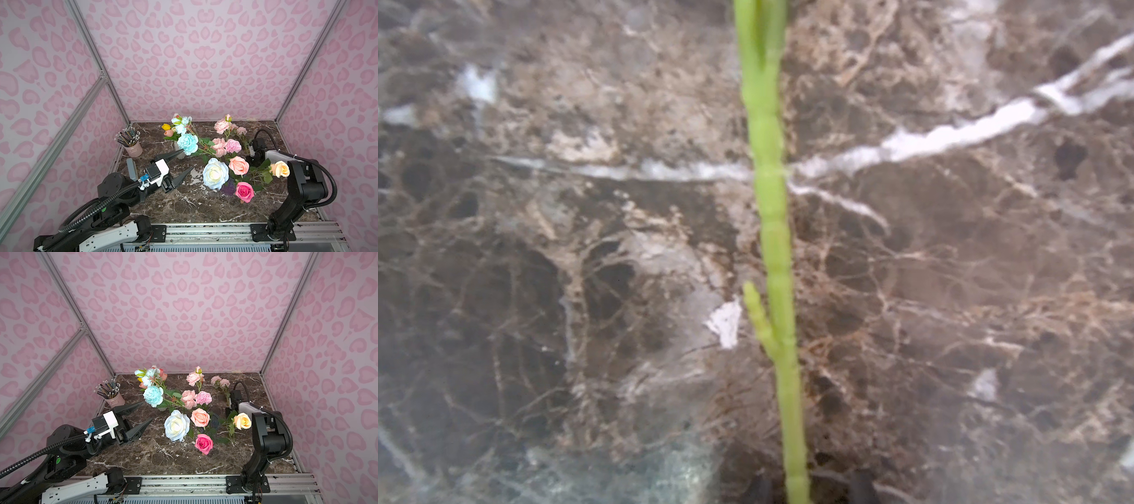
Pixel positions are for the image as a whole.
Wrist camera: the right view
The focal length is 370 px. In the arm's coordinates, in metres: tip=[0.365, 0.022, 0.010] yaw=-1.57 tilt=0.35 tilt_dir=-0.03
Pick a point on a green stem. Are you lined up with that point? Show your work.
Green stem: pixel (771, 182)
Spot straight below the gripper: (810, 487)
Offset right in the picture ≈ -0.010 m
Offset up in the picture ≈ 0.074 m
Picture right, in the arm's axes = (cos(yaw), sin(yaw)) = (cos(-1.57), sin(-1.57)) = (0.001, -1.000)
Picture up, in the arm's axes = (-sin(yaw), cos(yaw)) = (1.000, 0.001)
Move = offset right × picture right + offset up × picture up = -0.010 × (0.001, -1.000) + 0.074 × (1.000, 0.001) = (0.074, 0.010) m
Target = tip + move = (0.365, 0.022) + (0.074, 0.010) = (0.439, 0.032) m
Distance to move = √(0.074² + 0.010²) = 0.075 m
Lined up (within 0.02 m)? 0.075 ≥ 0.02, so no
